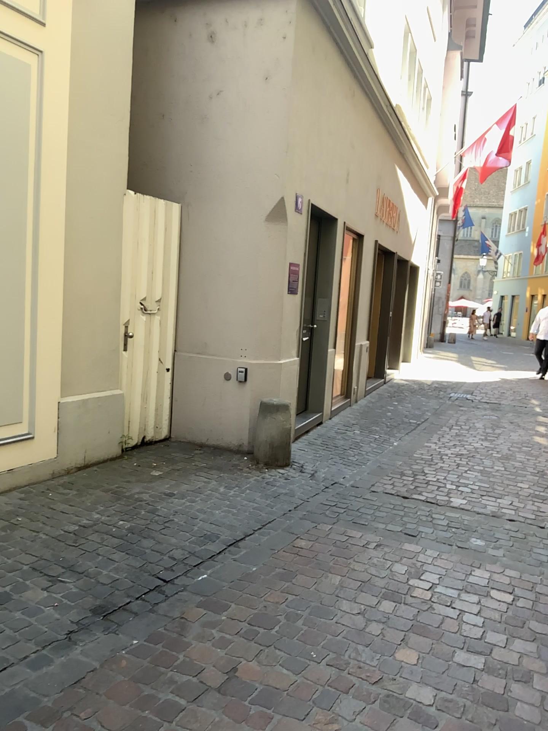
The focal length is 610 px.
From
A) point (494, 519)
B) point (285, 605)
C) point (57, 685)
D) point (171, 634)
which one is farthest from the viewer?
point (494, 519)

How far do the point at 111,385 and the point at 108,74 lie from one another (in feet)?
7.71

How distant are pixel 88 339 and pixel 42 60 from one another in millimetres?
1907

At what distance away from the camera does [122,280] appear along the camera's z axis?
495 cm

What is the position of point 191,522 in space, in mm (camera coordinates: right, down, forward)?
(-519, 984, 3781)

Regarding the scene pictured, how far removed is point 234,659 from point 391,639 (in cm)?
69

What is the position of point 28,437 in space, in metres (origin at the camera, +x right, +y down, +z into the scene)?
(-1.67, 0.50, 4.14)

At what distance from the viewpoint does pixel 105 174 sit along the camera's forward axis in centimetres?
462

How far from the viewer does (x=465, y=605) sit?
9.64 feet

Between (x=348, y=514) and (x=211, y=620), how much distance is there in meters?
1.69

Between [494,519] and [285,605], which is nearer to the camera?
[285,605]

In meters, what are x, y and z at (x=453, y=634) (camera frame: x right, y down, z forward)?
(0.78, 1.18, 2.67)

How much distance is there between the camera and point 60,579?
293 cm

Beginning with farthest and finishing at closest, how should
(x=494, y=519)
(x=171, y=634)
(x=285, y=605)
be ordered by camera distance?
(x=494, y=519) → (x=285, y=605) → (x=171, y=634)

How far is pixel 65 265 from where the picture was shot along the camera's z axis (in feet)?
14.2

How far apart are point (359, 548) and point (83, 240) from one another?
289cm

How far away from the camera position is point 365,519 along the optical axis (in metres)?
4.05

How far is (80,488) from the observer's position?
13.7 ft

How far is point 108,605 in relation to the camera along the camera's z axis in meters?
2.72

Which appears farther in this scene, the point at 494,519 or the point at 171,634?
the point at 494,519

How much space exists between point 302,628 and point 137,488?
6.56 ft

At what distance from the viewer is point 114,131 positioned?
4656 millimetres
